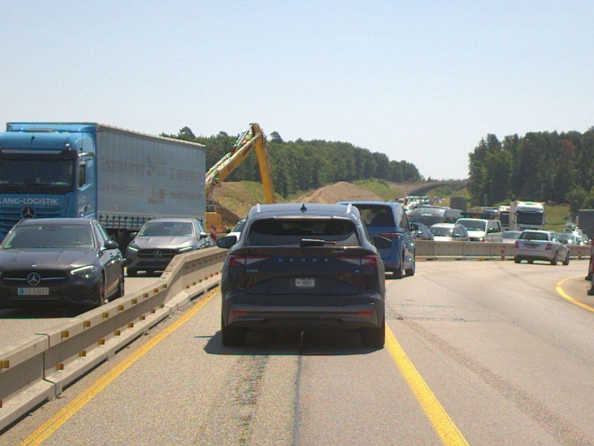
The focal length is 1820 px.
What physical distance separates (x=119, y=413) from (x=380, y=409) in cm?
204

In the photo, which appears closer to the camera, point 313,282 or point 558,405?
point 558,405

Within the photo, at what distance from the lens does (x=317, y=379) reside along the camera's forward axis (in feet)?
53.2

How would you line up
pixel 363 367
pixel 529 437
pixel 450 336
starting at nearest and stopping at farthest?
pixel 529 437, pixel 363 367, pixel 450 336

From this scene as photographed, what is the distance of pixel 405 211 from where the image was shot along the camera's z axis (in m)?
43.5

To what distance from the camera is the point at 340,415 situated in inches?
532

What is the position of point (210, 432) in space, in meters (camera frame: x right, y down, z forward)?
(-0.60, 1.42, 12.43)

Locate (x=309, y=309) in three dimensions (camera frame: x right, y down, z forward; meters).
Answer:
(0.13, 0.89, 18.75)

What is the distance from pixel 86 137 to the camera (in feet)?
158

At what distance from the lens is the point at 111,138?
4968cm

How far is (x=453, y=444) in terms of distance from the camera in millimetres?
11939

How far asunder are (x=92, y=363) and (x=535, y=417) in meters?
4.66

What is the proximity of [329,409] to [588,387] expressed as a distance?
3.14 metres

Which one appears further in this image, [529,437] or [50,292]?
[50,292]

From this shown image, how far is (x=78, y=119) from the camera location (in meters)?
50.5

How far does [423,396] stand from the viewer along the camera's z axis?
14.9 m

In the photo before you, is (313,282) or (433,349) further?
(433,349)

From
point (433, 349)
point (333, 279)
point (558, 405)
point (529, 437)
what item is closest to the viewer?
point (529, 437)

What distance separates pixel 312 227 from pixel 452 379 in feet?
10.2

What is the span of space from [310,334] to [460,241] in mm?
56402

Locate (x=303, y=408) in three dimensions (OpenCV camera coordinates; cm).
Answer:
(5, 141, 1390)

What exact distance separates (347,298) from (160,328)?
4.21 metres

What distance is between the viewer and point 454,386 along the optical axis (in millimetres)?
15837
